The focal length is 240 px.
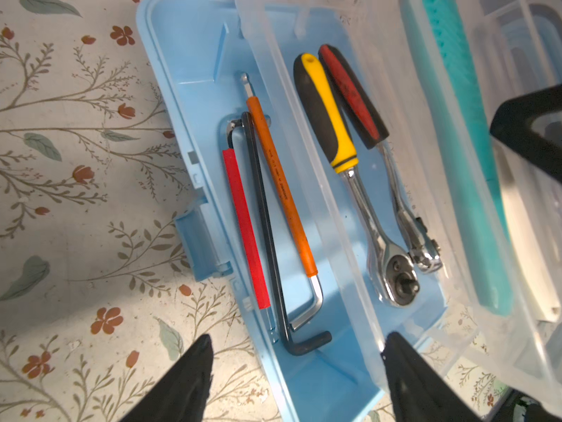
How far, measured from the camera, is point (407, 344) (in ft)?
0.27

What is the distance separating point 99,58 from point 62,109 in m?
0.05

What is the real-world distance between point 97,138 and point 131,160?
0.03 m

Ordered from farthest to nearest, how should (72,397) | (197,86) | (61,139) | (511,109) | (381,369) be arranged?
(197,86) > (61,139) > (72,397) > (381,369) > (511,109)

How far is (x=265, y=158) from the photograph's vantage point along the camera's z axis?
0.23 metres

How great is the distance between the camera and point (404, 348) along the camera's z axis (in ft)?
0.26

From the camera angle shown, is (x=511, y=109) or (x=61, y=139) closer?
(x=511, y=109)

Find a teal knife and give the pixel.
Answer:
[472, 183]

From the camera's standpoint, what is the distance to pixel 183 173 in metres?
0.20

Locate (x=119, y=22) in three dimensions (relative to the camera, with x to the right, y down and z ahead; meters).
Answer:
(-0.129, -0.142, 0.201)

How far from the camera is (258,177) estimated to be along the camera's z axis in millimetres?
211

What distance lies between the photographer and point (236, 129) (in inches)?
8.68

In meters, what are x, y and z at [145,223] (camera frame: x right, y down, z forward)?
(-0.100, 0.009, 0.185)

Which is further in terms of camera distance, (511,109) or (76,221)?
(76,221)

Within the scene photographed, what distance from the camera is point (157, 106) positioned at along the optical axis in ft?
0.66

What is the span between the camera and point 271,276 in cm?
20.5

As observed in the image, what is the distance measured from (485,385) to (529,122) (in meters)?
0.36

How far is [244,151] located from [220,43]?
0.08 meters

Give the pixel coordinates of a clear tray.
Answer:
[373,234]

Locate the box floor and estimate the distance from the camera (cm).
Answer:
[204, 106], 21.2 cm
